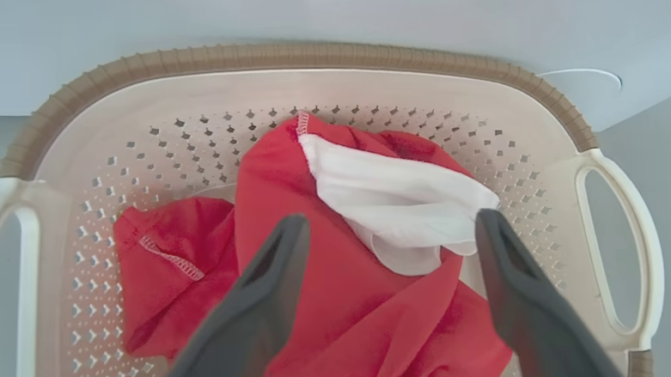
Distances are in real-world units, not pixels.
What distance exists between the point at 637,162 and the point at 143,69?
1.643 feet

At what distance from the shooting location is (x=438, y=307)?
199 millimetres

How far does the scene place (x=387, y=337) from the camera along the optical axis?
0.192m

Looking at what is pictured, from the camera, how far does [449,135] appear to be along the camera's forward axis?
299 millimetres

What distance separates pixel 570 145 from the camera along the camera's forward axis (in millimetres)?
255

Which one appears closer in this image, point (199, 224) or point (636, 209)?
point (636, 209)

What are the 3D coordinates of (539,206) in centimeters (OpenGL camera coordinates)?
(15.1, -1.4, -29.1)

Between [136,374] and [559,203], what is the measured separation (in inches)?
10.98

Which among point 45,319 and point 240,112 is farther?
point 240,112

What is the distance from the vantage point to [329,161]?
25.1cm

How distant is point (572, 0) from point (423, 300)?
0.162 m

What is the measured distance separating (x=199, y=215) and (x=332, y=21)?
157 millimetres

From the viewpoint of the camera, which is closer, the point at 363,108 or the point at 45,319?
the point at 45,319

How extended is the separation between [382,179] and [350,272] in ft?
0.190

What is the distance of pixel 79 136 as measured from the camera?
0.225m

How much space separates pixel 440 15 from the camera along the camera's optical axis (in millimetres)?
207

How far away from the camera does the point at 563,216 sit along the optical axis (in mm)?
271

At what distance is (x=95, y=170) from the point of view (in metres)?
0.236

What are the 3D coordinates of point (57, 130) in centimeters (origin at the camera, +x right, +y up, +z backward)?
(-13.1, 2.8, -21.8)

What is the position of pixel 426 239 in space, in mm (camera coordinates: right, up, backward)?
(54, -30, -243)

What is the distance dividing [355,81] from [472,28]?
7.7 cm
